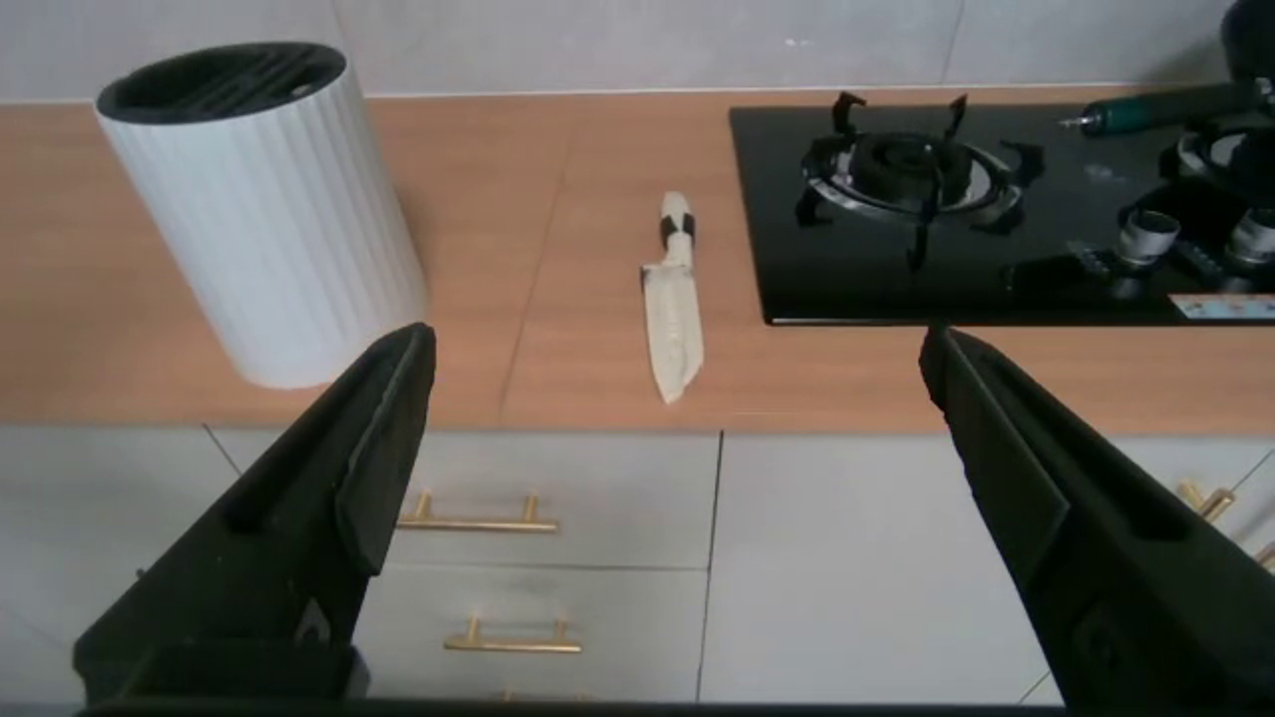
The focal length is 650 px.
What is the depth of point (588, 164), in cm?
71.6
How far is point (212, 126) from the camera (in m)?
0.346
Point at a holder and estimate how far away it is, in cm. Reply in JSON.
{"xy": [261, 210], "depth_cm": 38.2}
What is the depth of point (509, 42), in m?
0.852
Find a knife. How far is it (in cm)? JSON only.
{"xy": [674, 325], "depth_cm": 49.7}
